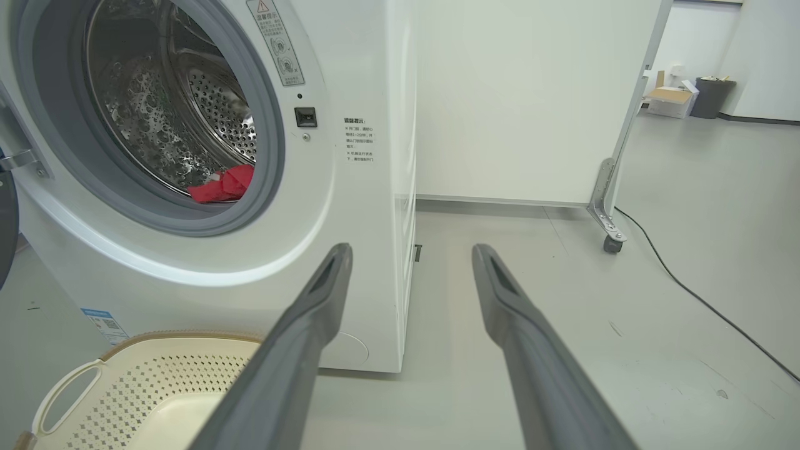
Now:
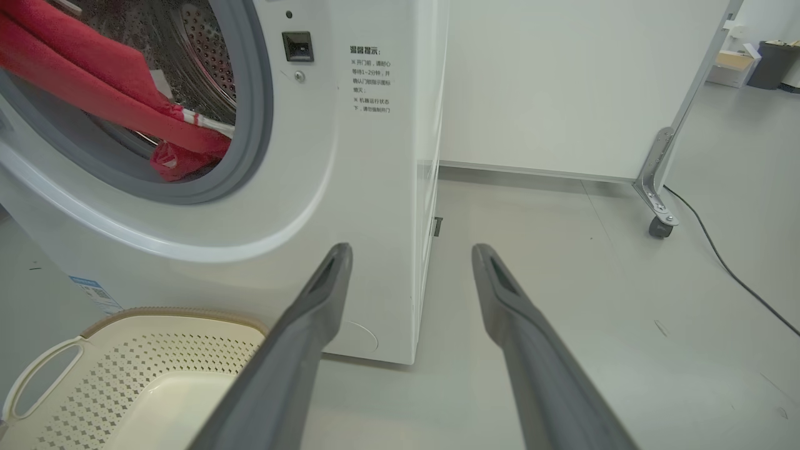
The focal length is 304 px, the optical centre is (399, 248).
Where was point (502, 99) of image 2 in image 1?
[467, 141]
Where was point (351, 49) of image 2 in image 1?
[345, 119]
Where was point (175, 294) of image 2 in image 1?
[185, 318]
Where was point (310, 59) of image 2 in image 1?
[314, 125]
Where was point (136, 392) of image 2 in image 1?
[144, 415]
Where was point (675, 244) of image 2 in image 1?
[627, 257]
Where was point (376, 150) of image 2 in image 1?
[364, 189]
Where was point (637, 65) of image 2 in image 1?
[577, 110]
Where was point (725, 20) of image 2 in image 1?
[643, 71]
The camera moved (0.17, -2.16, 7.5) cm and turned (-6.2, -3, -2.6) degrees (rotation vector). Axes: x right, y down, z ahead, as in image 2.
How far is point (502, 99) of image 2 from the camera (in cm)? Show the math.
Match in image 1: (467, 141)
Lens distortion: small
Without the rotation = (467, 141) rotated by (6.2, 3, 2.6) degrees = (493, 104)
Disparity in x = 493 - 502 = -9 px, too small to triangulate
Depth ≈ 73.8 cm
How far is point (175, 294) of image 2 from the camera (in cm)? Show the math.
Match in image 1: (185, 318)
Lens distortion: small
Without the rotation = (185, 318) rotated by (6.2, 3, 2.6) degrees = (209, 273)
Disparity in x = 209 - 175 = 34 px
Pixels from centre = 209 - 399 = -190 px
Depth = (focal length · move right - pixels from centre · move ahead) / disparity = (304 · 0.17 - (-190) · 7.5) / 34 = (51.68 - (-1425)) / 34 = 1476.68 / 34 = 43.4 cm
